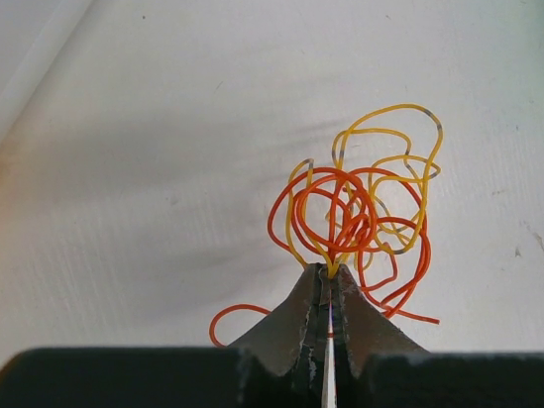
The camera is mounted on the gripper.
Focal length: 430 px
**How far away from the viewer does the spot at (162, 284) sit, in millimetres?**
204

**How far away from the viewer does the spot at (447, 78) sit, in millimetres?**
217

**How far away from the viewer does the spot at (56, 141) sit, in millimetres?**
200

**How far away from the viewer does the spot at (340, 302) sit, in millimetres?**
102

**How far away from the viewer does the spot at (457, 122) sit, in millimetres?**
218

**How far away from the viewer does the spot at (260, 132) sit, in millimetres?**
208

